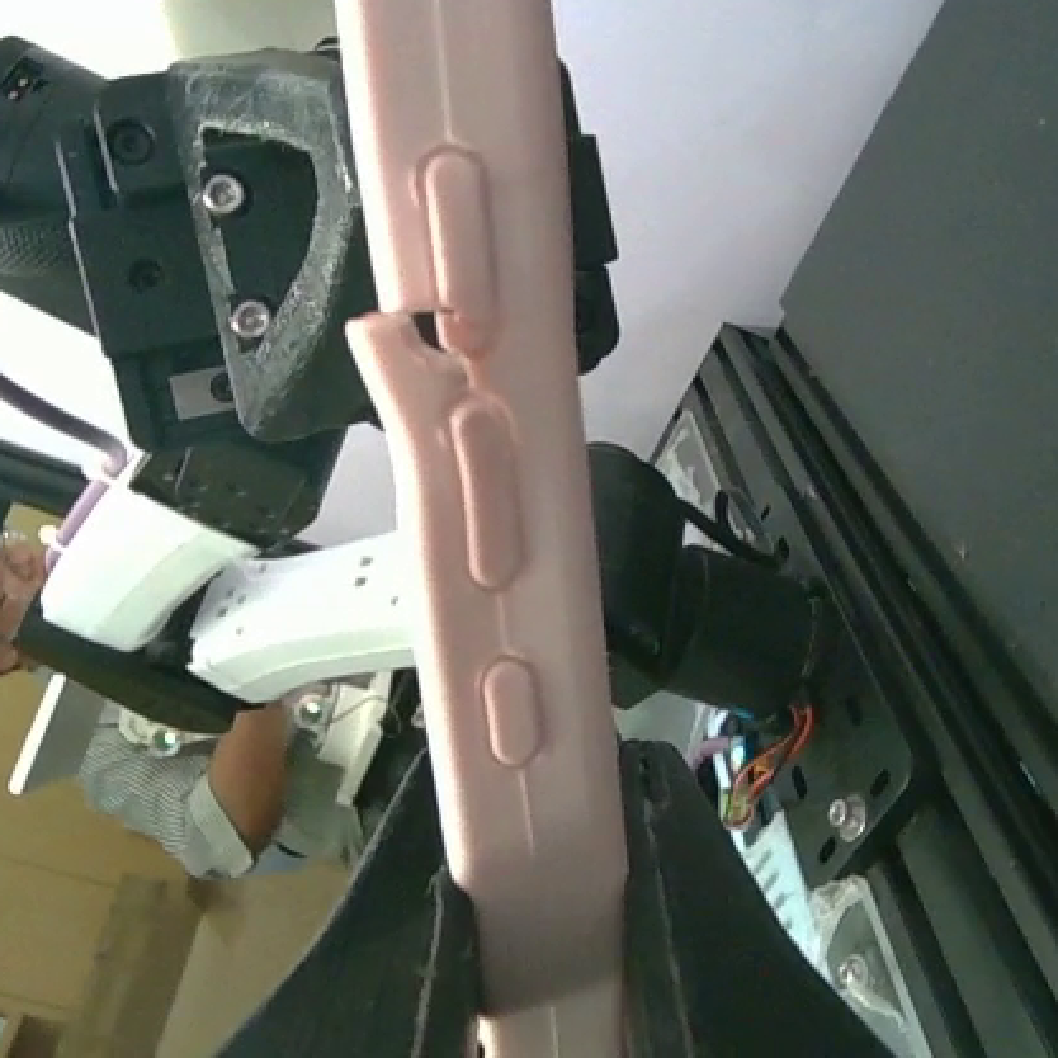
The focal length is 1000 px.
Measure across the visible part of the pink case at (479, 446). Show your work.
Real span ≈ 1.3 cm
Edges: (392, 454), (581, 438)
Apparent span = √((581 - 392)² + (454 - 438)²) = 190 px
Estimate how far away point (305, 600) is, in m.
0.45
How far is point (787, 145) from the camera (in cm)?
63.7
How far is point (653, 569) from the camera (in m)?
0.38
